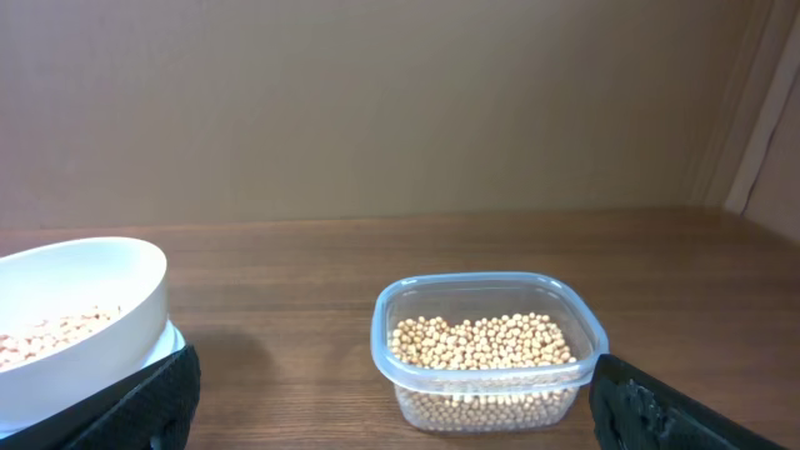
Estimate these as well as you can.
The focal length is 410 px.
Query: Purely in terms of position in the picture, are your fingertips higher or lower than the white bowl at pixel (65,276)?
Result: lower
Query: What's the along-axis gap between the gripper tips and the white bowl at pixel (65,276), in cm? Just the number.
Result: 22.5
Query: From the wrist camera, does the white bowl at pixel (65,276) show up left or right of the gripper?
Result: left
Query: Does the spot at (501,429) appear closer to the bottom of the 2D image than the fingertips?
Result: yes
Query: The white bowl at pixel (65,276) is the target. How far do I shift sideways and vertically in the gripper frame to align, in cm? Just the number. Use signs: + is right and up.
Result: (-29.0, -11.6)
